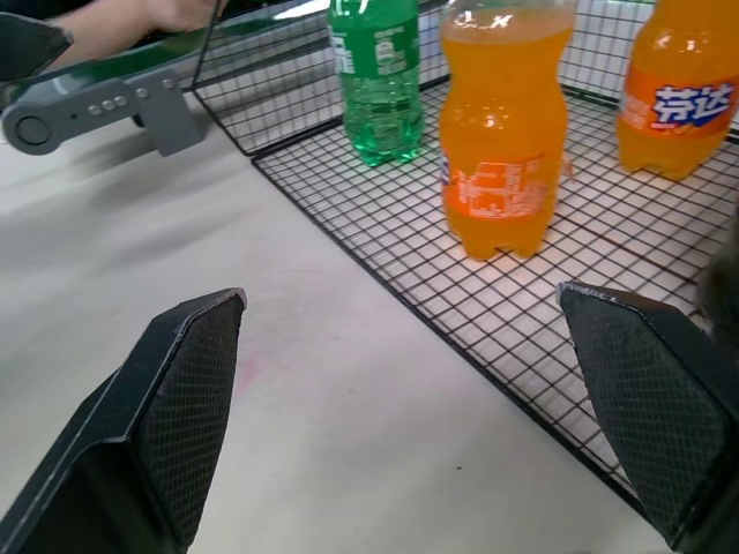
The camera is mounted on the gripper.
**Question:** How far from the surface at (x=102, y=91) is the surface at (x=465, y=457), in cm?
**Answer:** About 37.8 cm apart.

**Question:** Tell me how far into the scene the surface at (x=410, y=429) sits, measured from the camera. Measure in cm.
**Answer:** It's roughly 18.3 cm from the lens.

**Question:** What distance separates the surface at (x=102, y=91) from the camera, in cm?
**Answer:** The surface at (x=102, y=91) sits about 35.9 cm away.

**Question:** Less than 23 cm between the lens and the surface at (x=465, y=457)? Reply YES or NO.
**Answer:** YES

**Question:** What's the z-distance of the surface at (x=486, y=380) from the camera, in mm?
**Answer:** It's 196 mm away.

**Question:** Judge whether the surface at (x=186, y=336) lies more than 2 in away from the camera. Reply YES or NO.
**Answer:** YES

